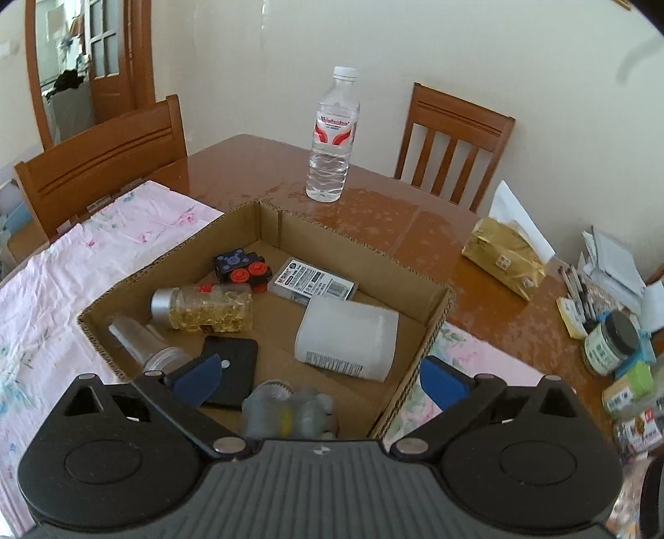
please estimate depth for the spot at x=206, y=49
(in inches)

47.4 inches

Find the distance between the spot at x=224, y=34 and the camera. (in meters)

1.105 meters

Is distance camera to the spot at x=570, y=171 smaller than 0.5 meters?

no

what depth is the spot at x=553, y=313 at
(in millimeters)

378 millimeters

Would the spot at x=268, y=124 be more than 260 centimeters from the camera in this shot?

no

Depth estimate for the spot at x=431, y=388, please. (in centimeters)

11.9 centimeters

